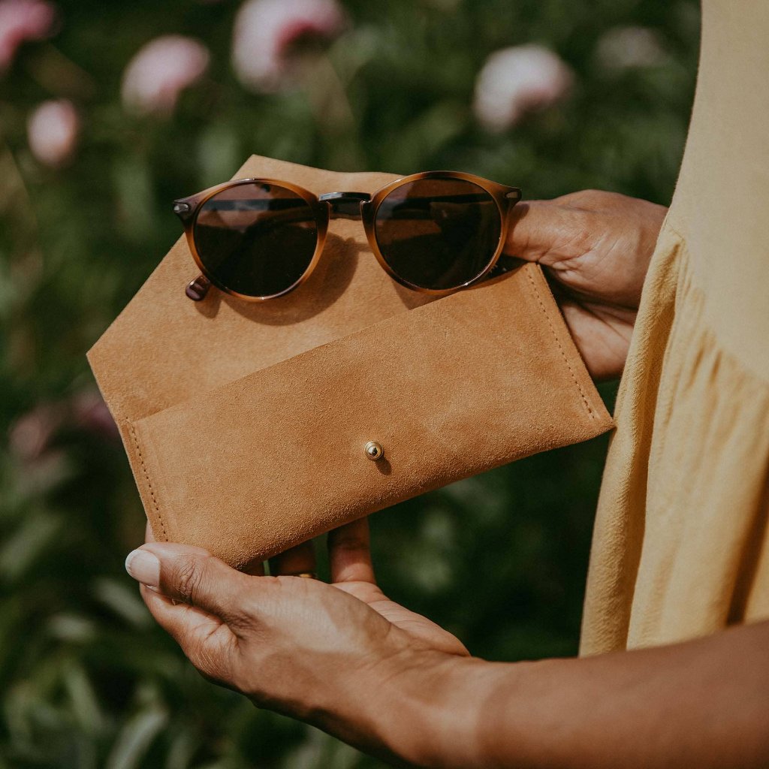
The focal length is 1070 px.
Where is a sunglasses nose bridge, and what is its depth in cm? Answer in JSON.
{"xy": [345, 203], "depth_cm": 44.7}
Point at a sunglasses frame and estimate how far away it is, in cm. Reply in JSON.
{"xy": [346, 211], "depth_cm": 44.8}
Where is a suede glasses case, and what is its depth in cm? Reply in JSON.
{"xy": [330, 390], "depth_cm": 42.3}
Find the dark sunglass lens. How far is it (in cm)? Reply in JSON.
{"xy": [438, 231], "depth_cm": 44.3}
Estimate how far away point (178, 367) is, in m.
0.441
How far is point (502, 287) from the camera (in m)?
0.436
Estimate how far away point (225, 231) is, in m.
0.444
